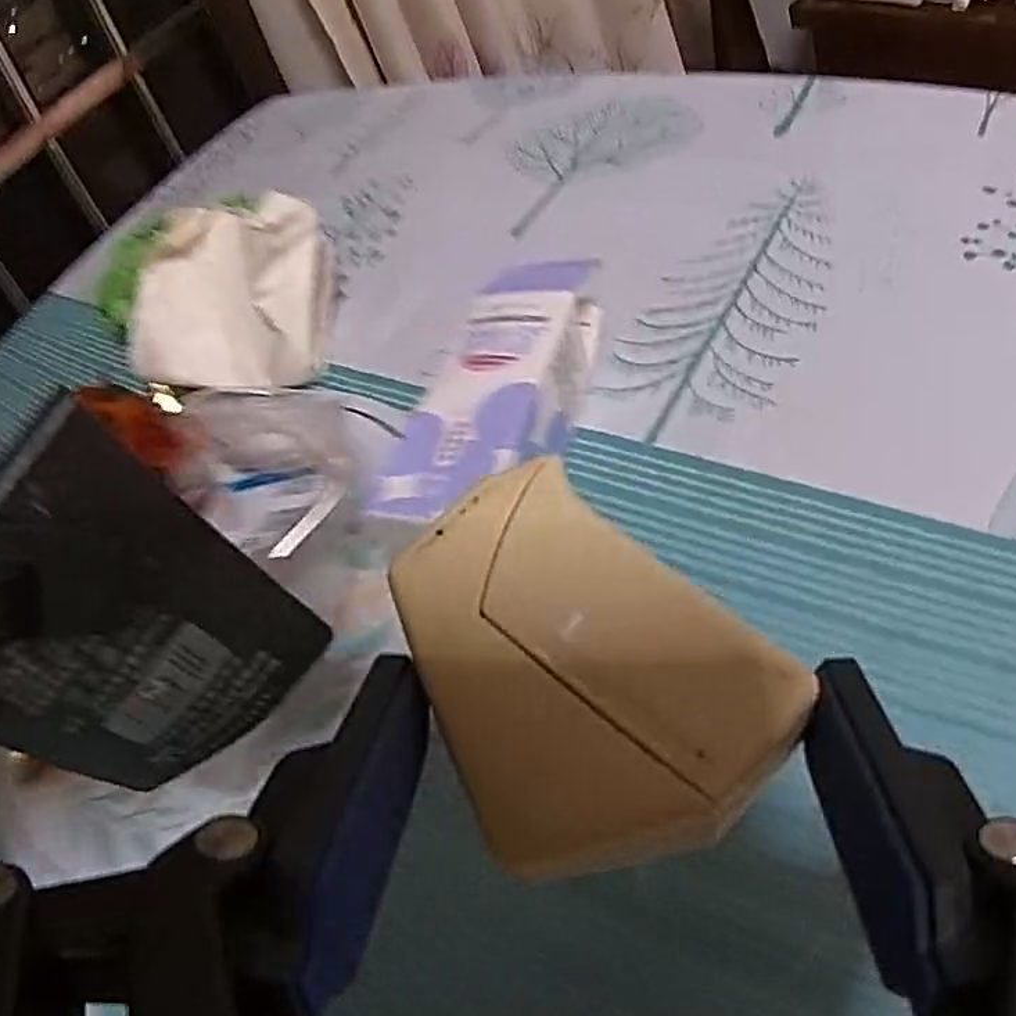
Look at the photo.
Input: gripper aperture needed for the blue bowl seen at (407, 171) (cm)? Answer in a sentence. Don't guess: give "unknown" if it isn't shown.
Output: unknown
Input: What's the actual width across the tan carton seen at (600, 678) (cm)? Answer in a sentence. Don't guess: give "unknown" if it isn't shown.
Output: I'd say 4.2 cm.
